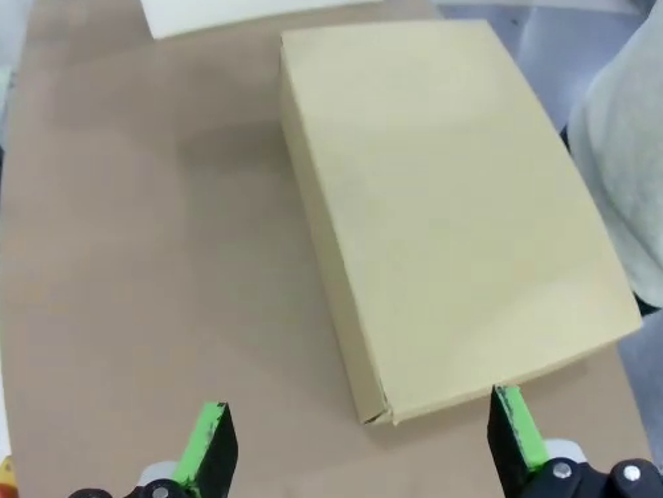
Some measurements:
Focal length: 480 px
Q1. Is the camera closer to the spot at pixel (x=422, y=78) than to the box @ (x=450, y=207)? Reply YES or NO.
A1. NO

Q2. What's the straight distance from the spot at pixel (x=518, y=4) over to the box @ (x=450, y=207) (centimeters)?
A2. Looks like 240.5 centimeters.

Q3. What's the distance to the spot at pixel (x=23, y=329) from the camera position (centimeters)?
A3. The camera is 39.4 centimeters from the spot at pixel (x=23, y=329).

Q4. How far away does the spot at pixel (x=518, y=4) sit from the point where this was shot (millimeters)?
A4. Roughly 2177 millimeters.

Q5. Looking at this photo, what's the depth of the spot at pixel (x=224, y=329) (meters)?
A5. The depth is 0.412 meters.

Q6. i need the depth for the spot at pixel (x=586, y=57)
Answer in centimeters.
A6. Close to 205.9 centimeters.

